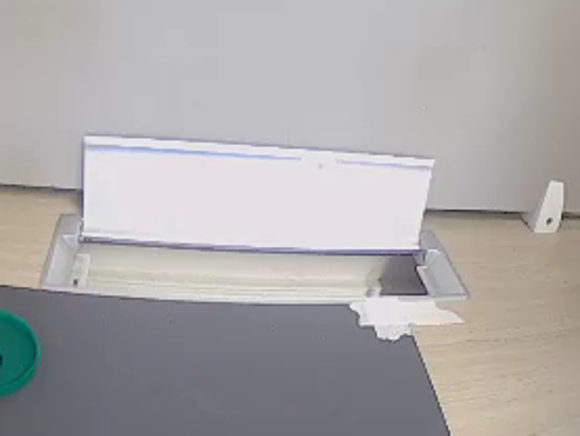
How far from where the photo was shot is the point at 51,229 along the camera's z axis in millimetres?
478

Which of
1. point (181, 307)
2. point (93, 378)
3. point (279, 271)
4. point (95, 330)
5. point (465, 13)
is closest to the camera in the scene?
point (93, 378)

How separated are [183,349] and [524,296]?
313 millimetres

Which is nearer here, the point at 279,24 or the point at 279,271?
the point at 279,24

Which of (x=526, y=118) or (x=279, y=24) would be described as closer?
(x=279, y=24)

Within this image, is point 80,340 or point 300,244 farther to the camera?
point 300,244

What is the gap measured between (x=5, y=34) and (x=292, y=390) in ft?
1.15

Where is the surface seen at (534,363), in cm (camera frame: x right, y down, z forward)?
(20.9, 12.4, 40.7)

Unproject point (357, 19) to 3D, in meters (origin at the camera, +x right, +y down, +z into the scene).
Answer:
(0.059, -0.160, 0.463)

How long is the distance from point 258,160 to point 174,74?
3.91 inches

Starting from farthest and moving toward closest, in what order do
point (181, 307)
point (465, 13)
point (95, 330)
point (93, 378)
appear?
point (465, 13) > point (181, 307) > point (95, 330) > point (93, 378)

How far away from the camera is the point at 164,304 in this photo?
1.380ft

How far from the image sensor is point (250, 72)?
1.551ft

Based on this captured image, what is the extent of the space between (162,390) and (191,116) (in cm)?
23.7

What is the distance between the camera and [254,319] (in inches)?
16.62

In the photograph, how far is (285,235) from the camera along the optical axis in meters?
0.54

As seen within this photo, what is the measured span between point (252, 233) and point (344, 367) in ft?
0.60

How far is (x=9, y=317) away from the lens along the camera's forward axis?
1.191 feet

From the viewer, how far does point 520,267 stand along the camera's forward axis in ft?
1.76

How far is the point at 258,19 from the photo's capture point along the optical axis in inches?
17.79

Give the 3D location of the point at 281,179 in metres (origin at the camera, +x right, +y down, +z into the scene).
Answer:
(-0.008, -0.033, 0.511)

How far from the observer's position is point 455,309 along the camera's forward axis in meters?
0.47

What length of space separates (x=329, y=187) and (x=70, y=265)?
0.23 meters
